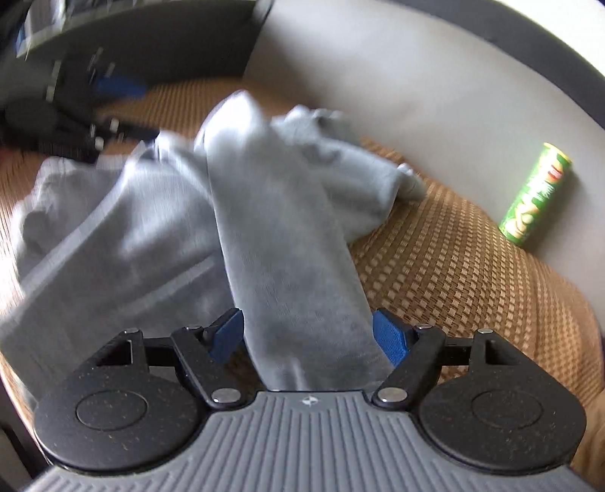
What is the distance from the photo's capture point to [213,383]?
0.063m

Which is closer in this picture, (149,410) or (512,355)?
(149,410)

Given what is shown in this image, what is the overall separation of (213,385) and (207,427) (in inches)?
0.63

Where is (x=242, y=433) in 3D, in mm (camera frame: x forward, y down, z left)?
(46, 35, 13)

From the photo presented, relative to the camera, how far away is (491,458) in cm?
3.4

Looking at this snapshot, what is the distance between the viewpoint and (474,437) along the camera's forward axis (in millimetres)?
40

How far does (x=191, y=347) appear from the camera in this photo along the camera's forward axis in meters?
0.080

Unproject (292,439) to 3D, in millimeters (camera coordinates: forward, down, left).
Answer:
(46, 35, 3)

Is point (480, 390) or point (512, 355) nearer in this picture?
point (480, 390)

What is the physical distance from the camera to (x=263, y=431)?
0.156ft

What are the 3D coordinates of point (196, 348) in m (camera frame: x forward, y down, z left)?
(0.080, 0.029, 0.035)

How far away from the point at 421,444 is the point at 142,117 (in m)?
0.530

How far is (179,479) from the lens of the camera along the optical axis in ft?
0.110

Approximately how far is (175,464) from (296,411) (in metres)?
0.028

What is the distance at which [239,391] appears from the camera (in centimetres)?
6.1

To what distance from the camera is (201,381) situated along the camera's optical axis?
0.063 meters

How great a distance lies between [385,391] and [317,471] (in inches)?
1.11

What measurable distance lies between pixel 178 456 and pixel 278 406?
2.6 centimetres

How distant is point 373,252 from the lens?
29.1 centimetres

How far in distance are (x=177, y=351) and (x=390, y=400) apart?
2.50 inches
